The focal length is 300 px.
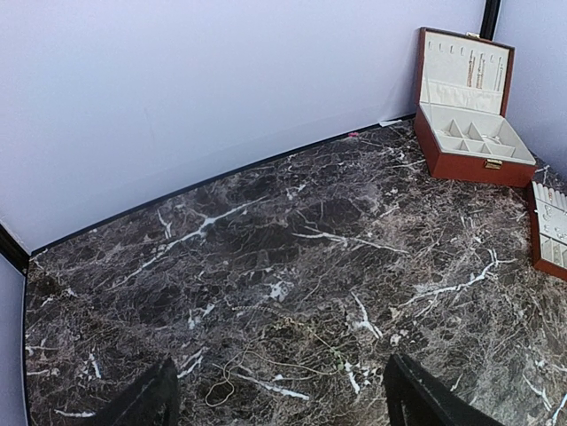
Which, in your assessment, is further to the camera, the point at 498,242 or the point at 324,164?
the point at 324,164

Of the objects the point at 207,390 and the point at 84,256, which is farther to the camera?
the point at 84,256

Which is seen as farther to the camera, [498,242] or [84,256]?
[84,256]

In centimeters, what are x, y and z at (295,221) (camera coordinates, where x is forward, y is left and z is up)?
(45.8, -2.9, -1.1)

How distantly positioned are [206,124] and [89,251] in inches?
11.44

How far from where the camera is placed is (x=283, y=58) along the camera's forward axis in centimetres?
46.0

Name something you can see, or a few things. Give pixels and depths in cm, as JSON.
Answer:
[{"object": "marble table", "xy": [266, 222], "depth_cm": 46.0}]

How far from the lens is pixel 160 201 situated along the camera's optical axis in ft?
1.68

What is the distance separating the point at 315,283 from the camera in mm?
385

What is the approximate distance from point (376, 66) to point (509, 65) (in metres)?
0.34

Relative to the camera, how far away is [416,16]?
0.49m

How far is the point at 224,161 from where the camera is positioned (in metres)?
0.55

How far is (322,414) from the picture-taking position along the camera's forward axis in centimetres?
27.4

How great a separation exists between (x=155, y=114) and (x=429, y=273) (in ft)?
1.53

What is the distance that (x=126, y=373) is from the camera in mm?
309

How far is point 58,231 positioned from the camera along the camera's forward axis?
47.3 cm

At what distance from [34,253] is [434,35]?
914 mm

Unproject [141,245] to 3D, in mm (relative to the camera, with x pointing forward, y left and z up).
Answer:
(443, 211, -49)
